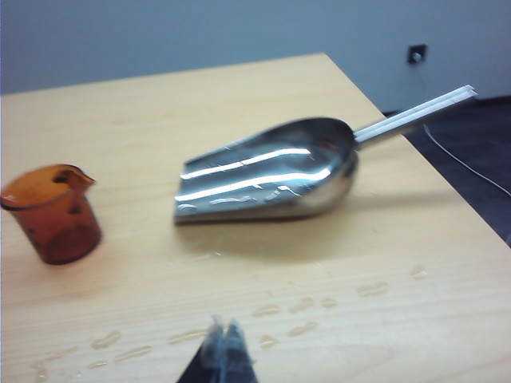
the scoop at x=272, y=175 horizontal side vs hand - Right.
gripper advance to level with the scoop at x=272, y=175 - 0.231 m.
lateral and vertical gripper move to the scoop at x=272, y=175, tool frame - Right by 0.016 m; down by 0.082 m.
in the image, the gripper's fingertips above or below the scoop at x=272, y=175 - Below.
